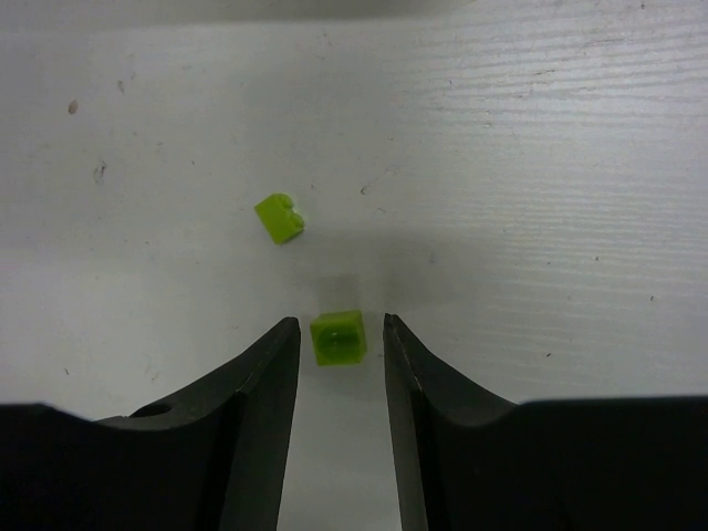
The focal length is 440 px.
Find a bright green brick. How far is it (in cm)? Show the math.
Location: (281, 221)
Edge pixels: (268, 196), (292, 237)
Size in pixels = √((292 − 268)² + (237 − 196)²) = 48 px
True size ≈ 1.7 cm
Distance = focal length × true size / size in pixels = 440 × 1.7 / 48 = 15.6 cm
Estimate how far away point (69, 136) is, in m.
0.175
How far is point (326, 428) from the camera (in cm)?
17.2
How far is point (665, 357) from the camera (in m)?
0.139
